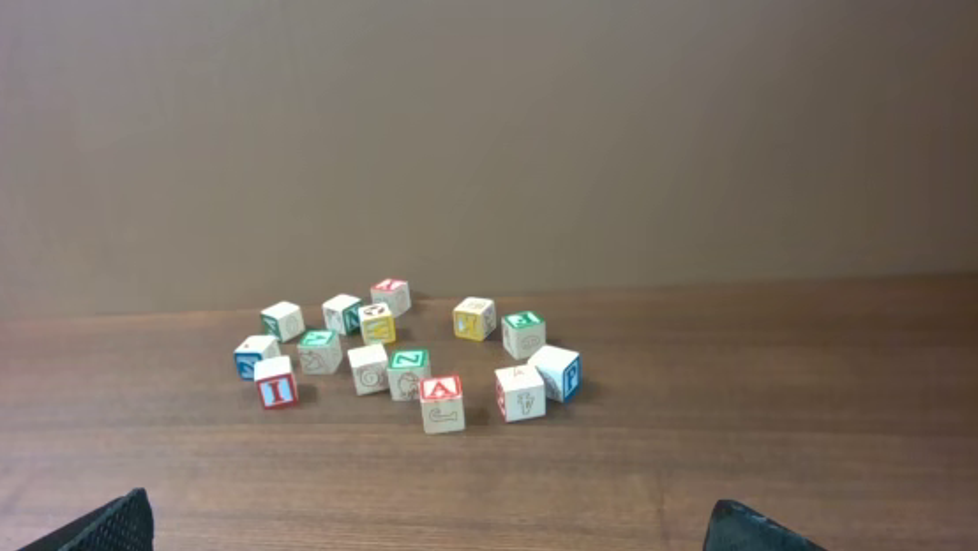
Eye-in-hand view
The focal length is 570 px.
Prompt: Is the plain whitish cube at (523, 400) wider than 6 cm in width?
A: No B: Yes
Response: A

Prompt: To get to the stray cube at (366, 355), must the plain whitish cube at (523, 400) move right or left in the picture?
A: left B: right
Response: A

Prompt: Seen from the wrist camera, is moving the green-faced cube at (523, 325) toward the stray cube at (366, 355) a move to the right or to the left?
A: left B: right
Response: A

